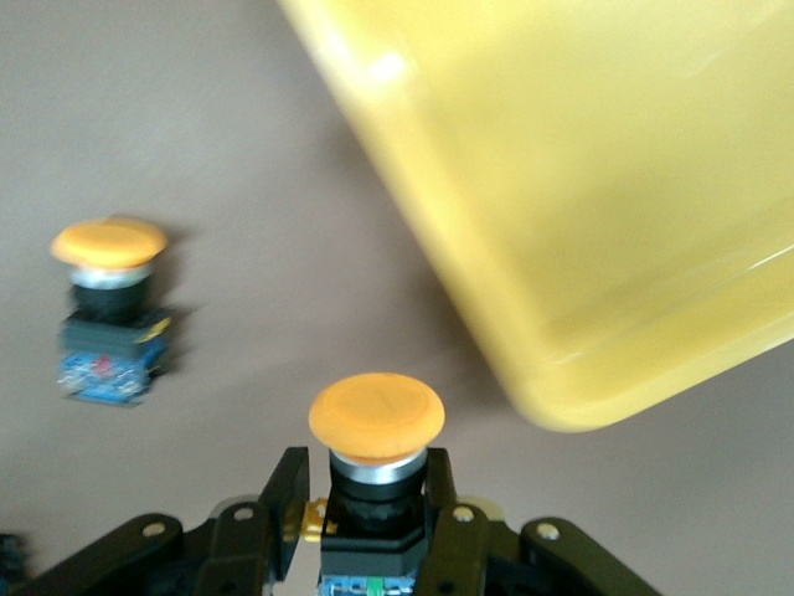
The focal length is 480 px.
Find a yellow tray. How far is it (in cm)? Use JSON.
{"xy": [596, 188], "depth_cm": 21.9}
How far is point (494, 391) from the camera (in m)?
0.25
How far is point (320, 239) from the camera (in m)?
0.22
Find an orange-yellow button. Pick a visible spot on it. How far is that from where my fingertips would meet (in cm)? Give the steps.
Where the fingertips would meet: at (368, 474), depth ≈ 16.4 cm
Orange-yellow button: at (376, 428), depth ≈ 13.4 cm
Ahead = object depth - fingertip depth = 13.4 - 16.4 = -3.0 cm
Right of the fingertips ≈ 0.4 cm
Down from the fingertips ≈ -2.4 cm
Distance = sqrt(ahead^2 + right^2 + down^2) = sqrt((-3.0)^2 + 0.4^2 + (-2.4)^2) = 3.9 cm
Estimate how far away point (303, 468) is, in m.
0.15
